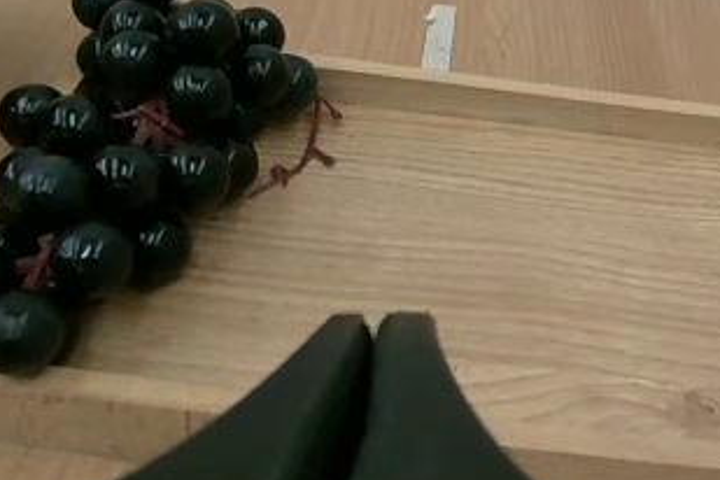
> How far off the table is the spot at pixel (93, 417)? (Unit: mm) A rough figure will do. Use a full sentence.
The spot at pixel (93, 417) is 15 millimetres above the table.
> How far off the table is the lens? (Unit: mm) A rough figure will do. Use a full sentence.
The camera is 219 millimetres above the table.
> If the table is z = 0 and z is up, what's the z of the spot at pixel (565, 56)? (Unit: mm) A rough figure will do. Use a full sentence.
The spot at pixel (565, 56) is 0 millimetres above the table.
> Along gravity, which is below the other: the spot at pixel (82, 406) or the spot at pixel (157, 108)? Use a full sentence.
Of the spot at pixel (82, 406) and the spot at pixel (157, 108), the spot at pixel (82, 406) is lower.
